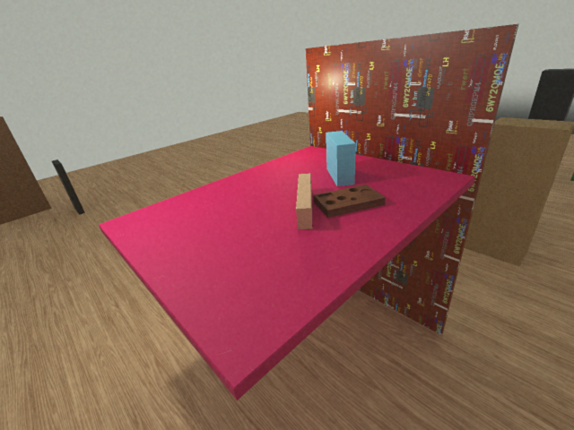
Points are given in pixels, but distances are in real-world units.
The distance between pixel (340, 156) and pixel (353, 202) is 19 centimetres.
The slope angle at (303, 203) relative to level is 1 deg.
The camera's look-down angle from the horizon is 29 deg.
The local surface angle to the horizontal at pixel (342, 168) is 90 deg.
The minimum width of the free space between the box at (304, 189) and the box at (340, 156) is 9 centimetres.
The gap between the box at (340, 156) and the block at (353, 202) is 6 centimetres.
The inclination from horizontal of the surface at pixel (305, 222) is 90 deg.
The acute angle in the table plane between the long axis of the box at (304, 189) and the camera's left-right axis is 86 deg.
